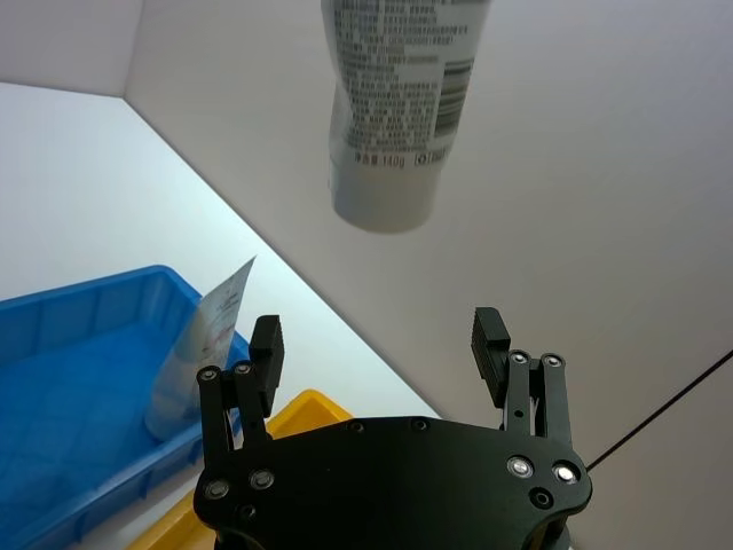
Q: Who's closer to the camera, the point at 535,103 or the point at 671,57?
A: The point at 671,57
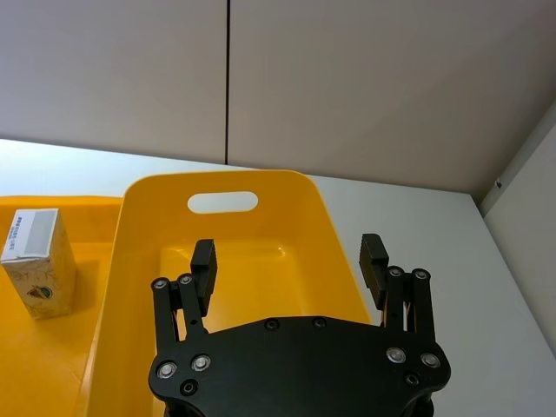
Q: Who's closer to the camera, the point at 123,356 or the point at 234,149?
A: The point at 123,356
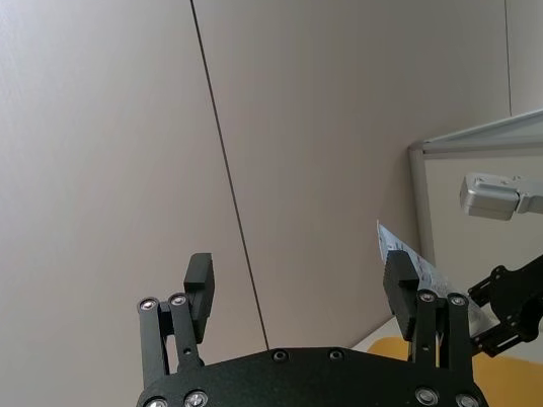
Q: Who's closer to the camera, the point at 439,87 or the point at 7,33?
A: The point at 7,33
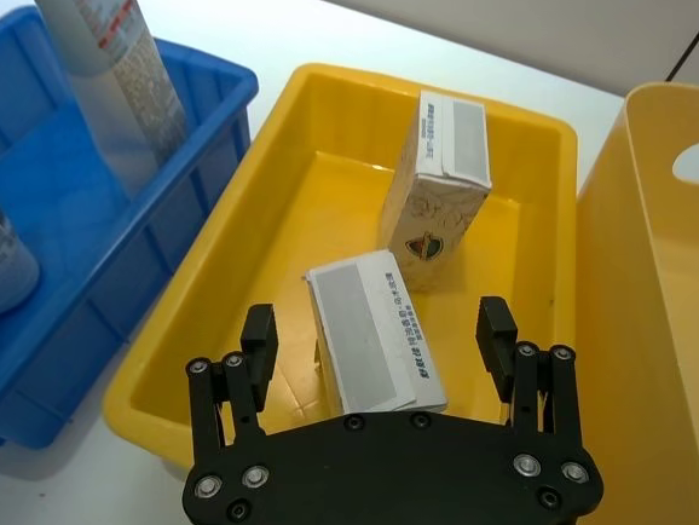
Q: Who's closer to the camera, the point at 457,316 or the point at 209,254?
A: The point at 209,254
